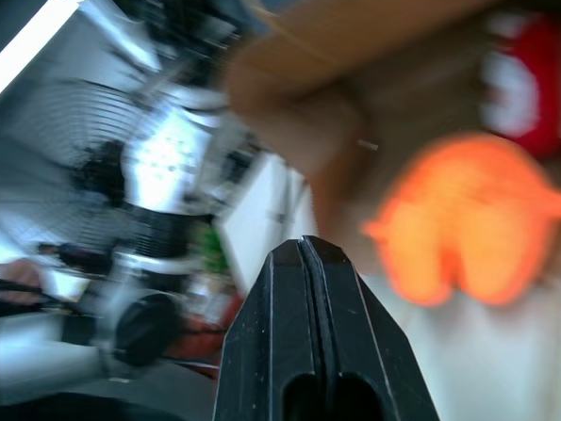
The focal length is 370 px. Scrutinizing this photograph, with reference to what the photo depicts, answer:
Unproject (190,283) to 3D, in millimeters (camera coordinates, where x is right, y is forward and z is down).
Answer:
(-73, 301, 59)

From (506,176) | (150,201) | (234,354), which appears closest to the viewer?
(234,354)

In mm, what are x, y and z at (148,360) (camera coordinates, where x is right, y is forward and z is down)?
(-104, 288, 118)

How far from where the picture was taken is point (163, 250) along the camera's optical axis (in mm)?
281

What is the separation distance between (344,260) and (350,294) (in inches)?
0.47

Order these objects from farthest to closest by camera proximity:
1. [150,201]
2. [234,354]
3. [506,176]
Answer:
[150,201] > [506,176] > [234,354]

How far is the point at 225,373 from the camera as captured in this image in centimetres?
6.0

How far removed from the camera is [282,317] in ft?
0.21

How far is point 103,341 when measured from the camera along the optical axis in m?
0.28

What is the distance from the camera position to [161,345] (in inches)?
11.42

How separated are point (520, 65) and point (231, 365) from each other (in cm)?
21.6

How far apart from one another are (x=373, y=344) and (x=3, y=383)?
30.6cm

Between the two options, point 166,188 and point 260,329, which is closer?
point 260,329

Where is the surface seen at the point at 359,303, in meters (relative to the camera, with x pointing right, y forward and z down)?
(0.014, 0.067, 0.017)

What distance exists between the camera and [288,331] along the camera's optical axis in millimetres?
60

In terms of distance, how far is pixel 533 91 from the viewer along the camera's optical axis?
0.20 meters

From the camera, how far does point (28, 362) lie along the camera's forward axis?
26.5cm

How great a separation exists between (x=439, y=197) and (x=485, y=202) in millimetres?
22

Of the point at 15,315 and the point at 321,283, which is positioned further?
the point at 15,315

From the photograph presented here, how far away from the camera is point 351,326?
2.44 inches

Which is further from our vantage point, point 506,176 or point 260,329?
point 506,176

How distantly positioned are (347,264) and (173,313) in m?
0.24
